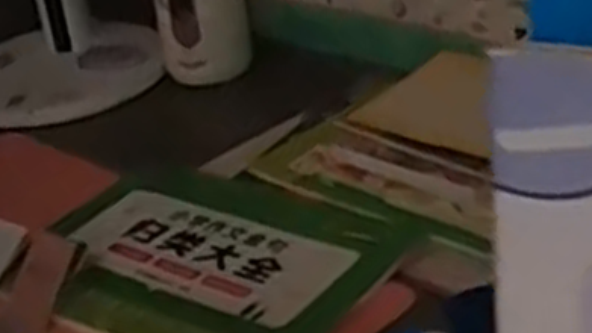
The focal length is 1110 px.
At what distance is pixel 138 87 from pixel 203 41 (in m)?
0.08

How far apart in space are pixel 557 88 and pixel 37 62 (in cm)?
97.5

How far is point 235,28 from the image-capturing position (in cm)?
104.0

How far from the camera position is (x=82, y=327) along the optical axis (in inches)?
27.30

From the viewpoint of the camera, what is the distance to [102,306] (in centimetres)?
71.7

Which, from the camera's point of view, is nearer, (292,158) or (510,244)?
(510,244)

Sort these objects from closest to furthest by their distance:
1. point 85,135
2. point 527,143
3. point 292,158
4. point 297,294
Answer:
1. point 527,143
2. point 297,294
3. point 292,158
4. point 85,135

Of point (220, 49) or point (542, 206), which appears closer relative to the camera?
point (542, 206)

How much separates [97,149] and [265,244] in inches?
11.21

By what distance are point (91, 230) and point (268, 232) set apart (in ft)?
0.43

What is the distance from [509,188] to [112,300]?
57.1 cm

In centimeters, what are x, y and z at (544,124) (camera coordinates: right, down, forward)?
(3.7, -0.6, 16.7)

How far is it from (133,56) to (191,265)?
37.3 cm

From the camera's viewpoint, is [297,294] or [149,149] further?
[149,149]

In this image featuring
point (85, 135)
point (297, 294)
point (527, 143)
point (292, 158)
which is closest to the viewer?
point (527, 143)

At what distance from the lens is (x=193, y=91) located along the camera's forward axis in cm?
103.1

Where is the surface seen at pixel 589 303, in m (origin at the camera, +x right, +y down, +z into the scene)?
(0.045, 0.021, 0.174)

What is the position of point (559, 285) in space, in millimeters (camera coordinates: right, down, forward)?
(41, 19, 176)

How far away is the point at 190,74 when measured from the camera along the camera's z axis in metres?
1.03

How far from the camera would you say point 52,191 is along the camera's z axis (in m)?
0.88

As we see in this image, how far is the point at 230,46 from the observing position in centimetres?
104.1

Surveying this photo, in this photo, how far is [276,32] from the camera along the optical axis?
1.04 m

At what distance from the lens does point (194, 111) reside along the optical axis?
102.5 cm
